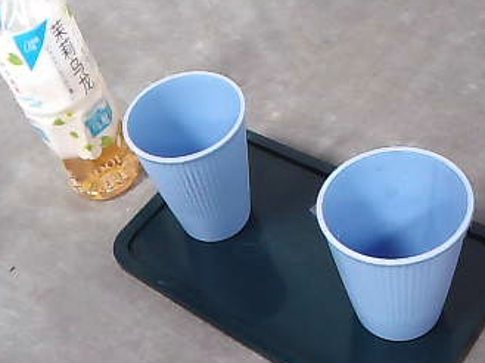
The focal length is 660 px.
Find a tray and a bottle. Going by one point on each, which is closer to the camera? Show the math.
Tray: at (267, 284), depth ≈ 47.7 cm
Bottle: at (24, 25), depth ≈ 42.1 cm
Comparison: 42.1 < 47.7
Closer: bottle
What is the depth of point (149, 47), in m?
0.669
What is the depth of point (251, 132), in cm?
56.7
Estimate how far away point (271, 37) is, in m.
0.639
